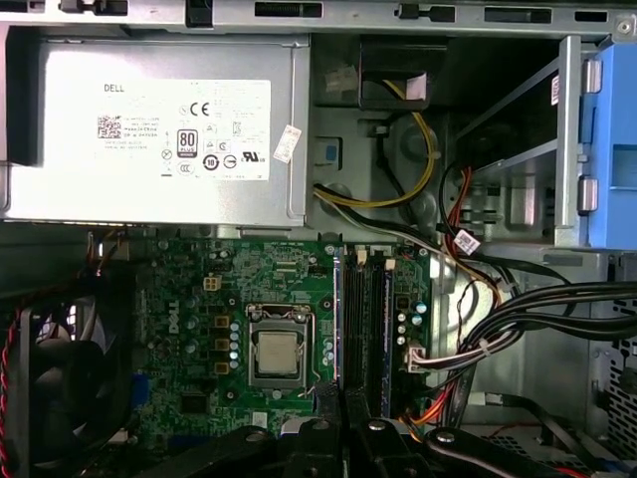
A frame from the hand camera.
Q: What is the true 3D distance from the blue strip at 386,334 to point 501,215?
A: around 13.1 centimeters
Q: What's the range from the camera to the blue strip at 386,334?
A: around 29.8 centimeters
Q: Which lies at the greater depth: point 388,94 or point 150,369?
A: point 150,369
Q: How far is point 393,133 located from point 150,369?
A: around 27.0 centimeters
